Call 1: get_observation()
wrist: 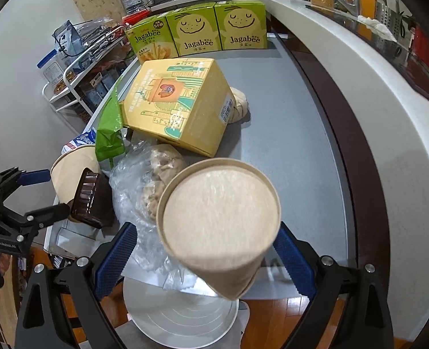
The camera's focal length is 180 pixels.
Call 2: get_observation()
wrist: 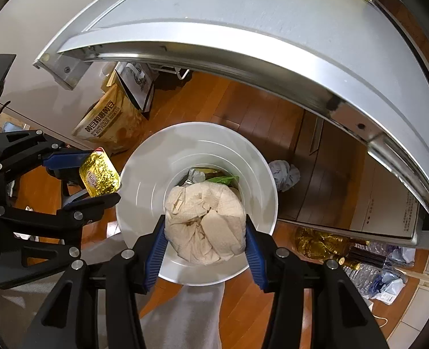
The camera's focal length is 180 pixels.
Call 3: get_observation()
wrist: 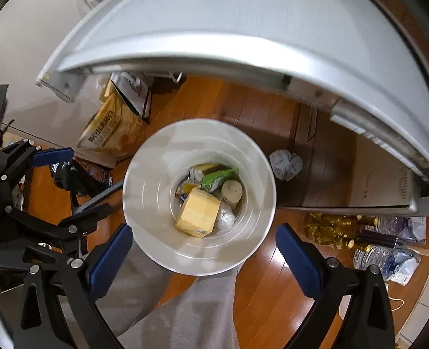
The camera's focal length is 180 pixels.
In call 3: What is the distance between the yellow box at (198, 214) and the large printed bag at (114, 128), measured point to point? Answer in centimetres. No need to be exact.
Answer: Around 56 cm, point to point.
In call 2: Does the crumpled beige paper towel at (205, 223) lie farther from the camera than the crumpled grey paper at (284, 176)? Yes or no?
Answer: No
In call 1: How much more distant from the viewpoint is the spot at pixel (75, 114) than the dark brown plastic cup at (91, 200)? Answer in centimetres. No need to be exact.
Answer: Just about 45 cm.
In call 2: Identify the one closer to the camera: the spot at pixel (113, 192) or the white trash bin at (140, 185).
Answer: The spot at pixel (113, 192) sits closer.
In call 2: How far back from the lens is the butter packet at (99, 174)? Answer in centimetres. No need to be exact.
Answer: Looks like 14 cm.
